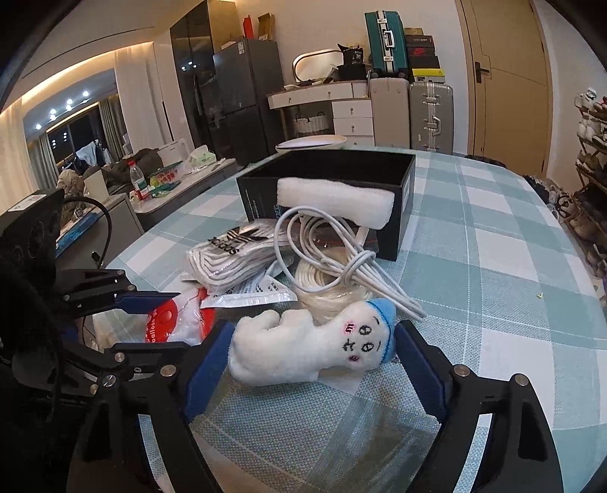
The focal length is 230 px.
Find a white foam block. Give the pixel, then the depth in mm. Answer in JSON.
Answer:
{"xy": [334, 201], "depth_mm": 163}

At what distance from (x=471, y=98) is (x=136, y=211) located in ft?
8.587

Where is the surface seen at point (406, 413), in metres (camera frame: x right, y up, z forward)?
(0.053, -0.087, 0.106)

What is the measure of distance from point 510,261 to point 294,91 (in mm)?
2151

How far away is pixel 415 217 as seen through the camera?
26.6 cm

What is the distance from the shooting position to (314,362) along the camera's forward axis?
0.106 metres

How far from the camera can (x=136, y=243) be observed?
0.329 meters

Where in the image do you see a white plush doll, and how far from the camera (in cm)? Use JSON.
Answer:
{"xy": [315, 348], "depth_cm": 10.5}

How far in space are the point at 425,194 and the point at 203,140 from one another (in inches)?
125.56

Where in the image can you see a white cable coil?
(334, 250)

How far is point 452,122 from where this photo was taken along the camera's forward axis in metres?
1.273

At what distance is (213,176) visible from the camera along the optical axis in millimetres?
1008

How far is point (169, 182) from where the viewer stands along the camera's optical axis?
1.024 m

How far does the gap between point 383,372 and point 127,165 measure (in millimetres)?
2231

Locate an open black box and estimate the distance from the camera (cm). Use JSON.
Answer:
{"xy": [341, 165], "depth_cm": 29.1}

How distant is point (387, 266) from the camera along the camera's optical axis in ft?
0.678

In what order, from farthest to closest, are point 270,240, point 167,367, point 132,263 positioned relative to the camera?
point 132,263 → point 270,240 → point 167,367

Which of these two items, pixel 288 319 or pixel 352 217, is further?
pixel 352 217

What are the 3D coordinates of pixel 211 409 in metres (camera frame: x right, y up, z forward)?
(-0.068, -0.096, 0.119)

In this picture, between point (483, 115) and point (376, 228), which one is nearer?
point (376, 228)

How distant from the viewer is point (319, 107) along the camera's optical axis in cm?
199.9
